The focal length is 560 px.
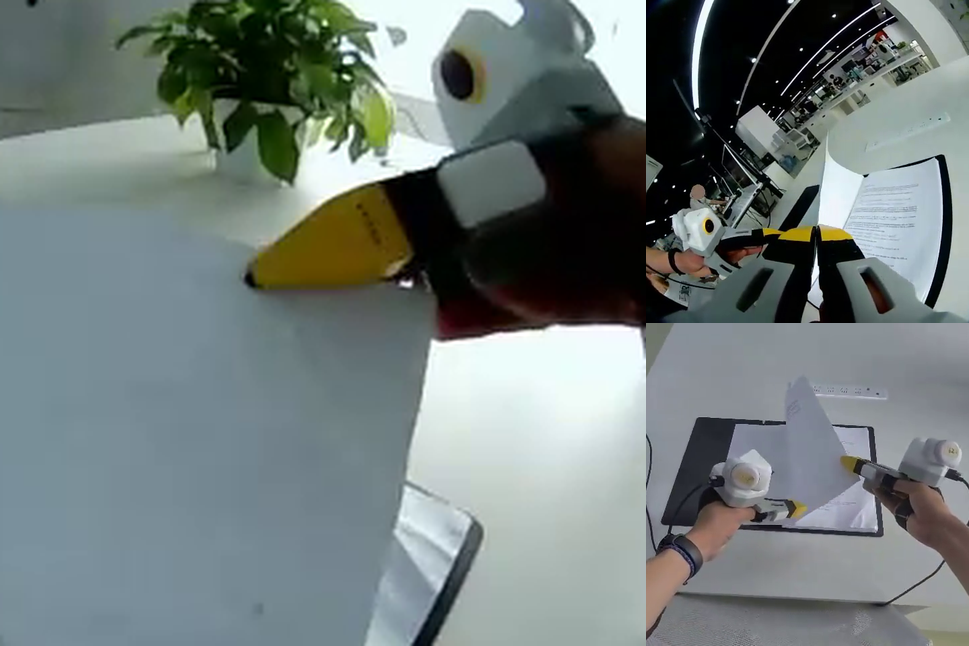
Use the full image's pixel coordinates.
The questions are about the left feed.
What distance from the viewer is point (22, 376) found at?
0.528 ft

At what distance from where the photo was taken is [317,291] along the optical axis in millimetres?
173

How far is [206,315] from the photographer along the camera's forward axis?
0.551 feet

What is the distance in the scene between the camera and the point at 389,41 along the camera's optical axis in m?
0.814

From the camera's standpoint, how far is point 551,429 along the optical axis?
39.9cm

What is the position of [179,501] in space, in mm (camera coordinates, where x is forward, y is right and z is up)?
(153, -41, -52)

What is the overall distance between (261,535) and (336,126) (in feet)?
2.562

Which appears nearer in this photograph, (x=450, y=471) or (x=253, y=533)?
(x=253, y=533)

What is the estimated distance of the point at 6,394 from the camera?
0.524 feet

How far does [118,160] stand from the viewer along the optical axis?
2.847ft

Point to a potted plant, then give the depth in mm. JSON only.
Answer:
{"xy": [275, 49], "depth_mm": 706}

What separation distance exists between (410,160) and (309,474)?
4.199ft

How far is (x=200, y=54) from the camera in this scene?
0.727 metres

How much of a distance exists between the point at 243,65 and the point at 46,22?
2.679 metres

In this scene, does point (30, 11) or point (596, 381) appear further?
point (30, 11)

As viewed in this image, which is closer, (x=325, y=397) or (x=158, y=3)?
(x=325, y=397)

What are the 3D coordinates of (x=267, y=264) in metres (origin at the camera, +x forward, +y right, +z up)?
(0.168, -0.016, 0.017)

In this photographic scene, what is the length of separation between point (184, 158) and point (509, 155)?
0.861 metres
